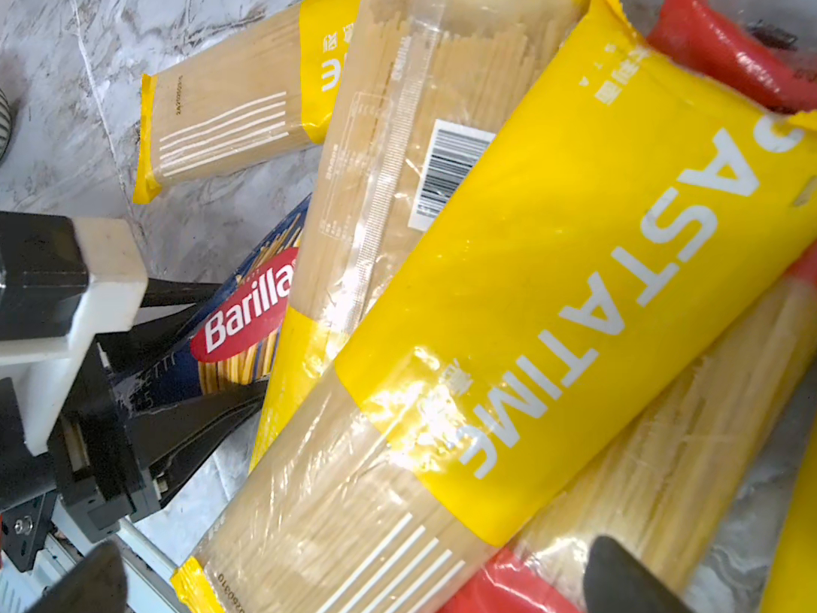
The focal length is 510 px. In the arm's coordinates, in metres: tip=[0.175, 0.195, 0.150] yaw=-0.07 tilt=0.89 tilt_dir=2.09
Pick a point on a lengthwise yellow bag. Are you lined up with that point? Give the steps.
Lengthwise yellow bag: pixel (645, 198)
Going straight down, the gripper lands at: (491, 501)
Error right in the image ≈ 0.053 m
Error up in the image ≈ 0.077 m
Image right, in the arm's axes = (cos(yaw), sin(yaw)) = (cos(-0.07), sin(-0.07)) = (0.998, -0.070)
Image up, in the arm's axes = (-sin(yaw), cos(yaw)) = (0.070, 0.998)
Move = error right × image right + error up × image up = 0.053 × (0.998, -0.070) + 0.077 × (0.070, 0.998) = (0.058, 0.073) m
Target = tip + move = (0.175, 0.195) + (0.058, 0.073) = (0.233, 0.268) m
Distance to move = √(0.058² + 0.073²) = 0.093 m
Lined up (within 0.02 m)? 0.093 ≥ 0.02, so no
